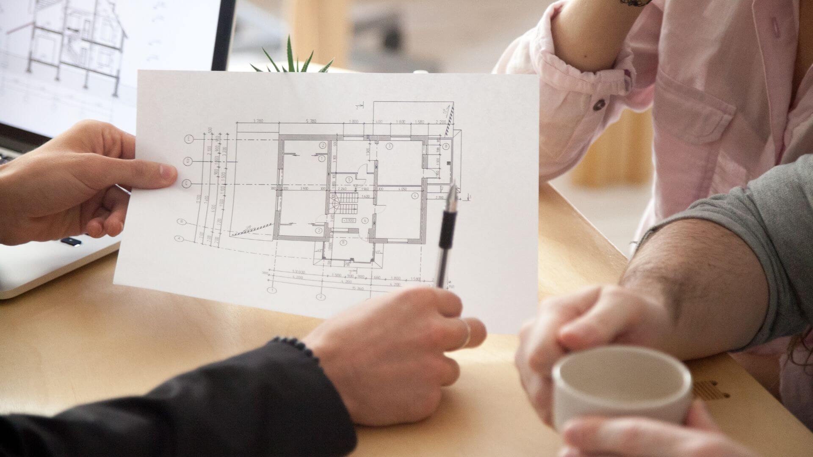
Input: Is the pen at pixel (446, 234) at a shallower depth than the point at (680, 142)? True or false?
Output: true
Input: How long would a straight line from the point at (322, 251) to the white ceramic mug at pixel (621, 385) be?
Output: 0.291 m
Input: Between the pen at pixel (446, 234) and the white paper blueprint at pixel (335, 188), what's the distance?
Output: 0.137 m
Input: Is the white ceramic mug at pixel (621, 385) in front of the point at (322, 251), as seen from the camera? True or false?
Output: true
Input: In three-dimensional space, how far apart are the point at (393, 172) and the point at (20, 216)?
Output: 0.322 m
